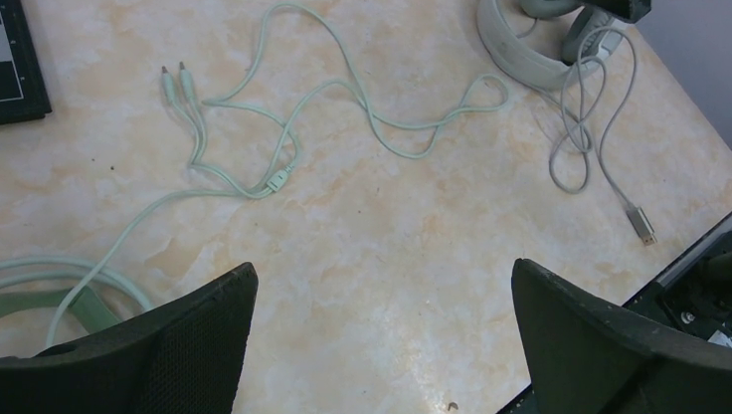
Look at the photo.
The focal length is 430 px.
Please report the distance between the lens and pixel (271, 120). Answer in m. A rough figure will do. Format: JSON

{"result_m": 0.42}

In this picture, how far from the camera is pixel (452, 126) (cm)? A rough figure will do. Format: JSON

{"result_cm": 49}

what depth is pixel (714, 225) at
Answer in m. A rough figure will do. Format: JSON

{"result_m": 0.56}

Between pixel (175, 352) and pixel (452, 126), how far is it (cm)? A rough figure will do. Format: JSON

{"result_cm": 44}

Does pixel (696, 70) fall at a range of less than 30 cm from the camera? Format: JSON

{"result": false}

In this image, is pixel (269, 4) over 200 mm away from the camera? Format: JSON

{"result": true}

